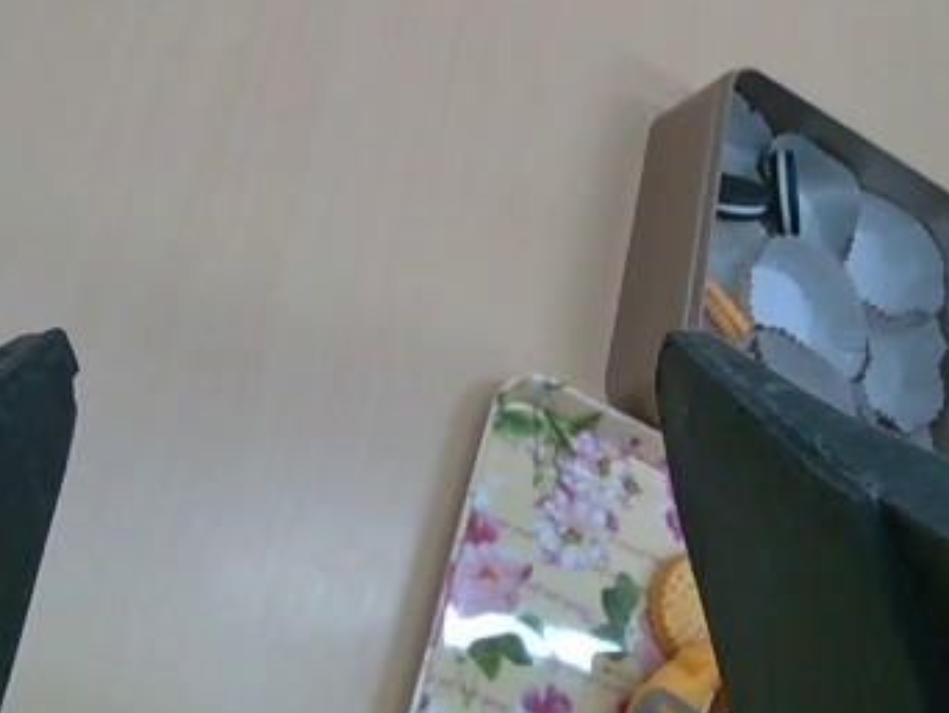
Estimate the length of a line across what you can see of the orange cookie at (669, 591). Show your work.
Real size ≈ 3.3 cm
Opposite edges: (662, 563), (684, 643)
Size in pixels = sqrt((684 - 662)^2 + (643 - 563)^2) = 83 px
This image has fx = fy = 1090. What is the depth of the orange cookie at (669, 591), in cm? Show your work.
Distance from the camera = focal length * real size / size in pixels = 1090 * 3.3 / 83 = 43.3 cm
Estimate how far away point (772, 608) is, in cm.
10.6
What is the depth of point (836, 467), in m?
0.09
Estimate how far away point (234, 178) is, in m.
0.44
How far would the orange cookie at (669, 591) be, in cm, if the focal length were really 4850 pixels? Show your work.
Distance from the camera = focal length * real size / size in pixels = 4850 * 3.3 / 83 = 192.8 cm
